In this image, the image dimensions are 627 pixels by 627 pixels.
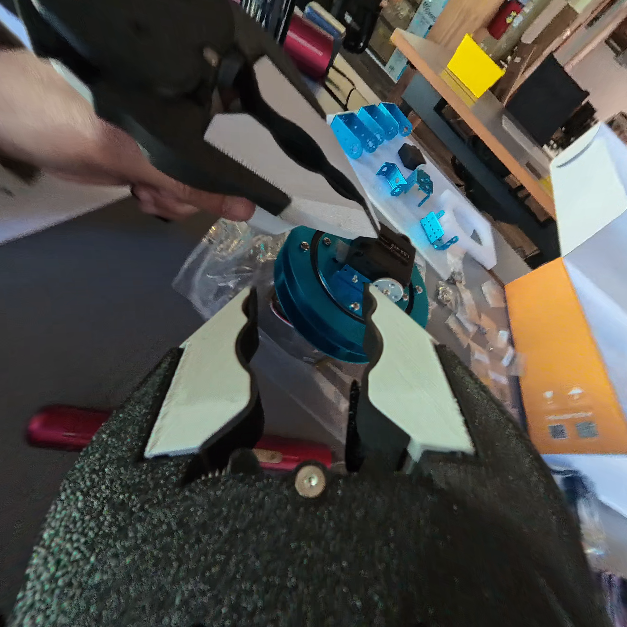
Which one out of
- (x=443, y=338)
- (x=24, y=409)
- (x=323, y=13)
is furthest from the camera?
(x=323, y=13)

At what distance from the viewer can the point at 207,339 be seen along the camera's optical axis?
0.308 ft

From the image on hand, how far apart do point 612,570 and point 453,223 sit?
1.506 ft

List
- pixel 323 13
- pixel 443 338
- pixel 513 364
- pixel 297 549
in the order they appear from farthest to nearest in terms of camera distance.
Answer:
pixel 323 13 → pixel 513 364 → pixel 443 338 → pixel 297 549

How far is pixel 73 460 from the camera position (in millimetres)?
136

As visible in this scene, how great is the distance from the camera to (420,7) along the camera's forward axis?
2.877 meters

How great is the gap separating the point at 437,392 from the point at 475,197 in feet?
7.112

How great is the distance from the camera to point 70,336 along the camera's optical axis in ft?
0.513

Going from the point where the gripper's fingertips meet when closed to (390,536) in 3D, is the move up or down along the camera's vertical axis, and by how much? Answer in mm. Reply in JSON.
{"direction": "down", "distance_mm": 53}

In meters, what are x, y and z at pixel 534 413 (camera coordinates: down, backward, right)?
(0.121, -0.319, 0.267)

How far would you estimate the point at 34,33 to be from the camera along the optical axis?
0.080 m

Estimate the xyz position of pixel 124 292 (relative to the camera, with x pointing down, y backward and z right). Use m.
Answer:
(-0.014, -0.179, -0.129)

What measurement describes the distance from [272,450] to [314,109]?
0.194 metres

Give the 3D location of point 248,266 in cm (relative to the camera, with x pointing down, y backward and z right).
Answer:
(-4.1, -23.0, -5.7)

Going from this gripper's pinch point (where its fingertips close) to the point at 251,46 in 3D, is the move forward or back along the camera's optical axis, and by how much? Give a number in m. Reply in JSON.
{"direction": "back", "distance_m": 0.033}

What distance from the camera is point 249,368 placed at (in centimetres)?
8.2

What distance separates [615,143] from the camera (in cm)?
49.0

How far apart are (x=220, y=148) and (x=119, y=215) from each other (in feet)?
0.487

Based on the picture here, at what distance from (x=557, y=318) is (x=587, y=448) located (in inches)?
6.67

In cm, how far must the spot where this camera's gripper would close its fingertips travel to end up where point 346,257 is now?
3.6

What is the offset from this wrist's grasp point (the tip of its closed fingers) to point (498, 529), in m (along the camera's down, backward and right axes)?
(0.054, 0.104, 0.034)

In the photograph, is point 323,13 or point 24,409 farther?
point 323,13

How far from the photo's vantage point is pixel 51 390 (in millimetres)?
143

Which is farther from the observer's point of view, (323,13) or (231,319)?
(323,13)

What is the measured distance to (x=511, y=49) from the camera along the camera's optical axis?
3.189 m

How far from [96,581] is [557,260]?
0.560m

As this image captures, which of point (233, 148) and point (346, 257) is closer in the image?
point (233, 148)
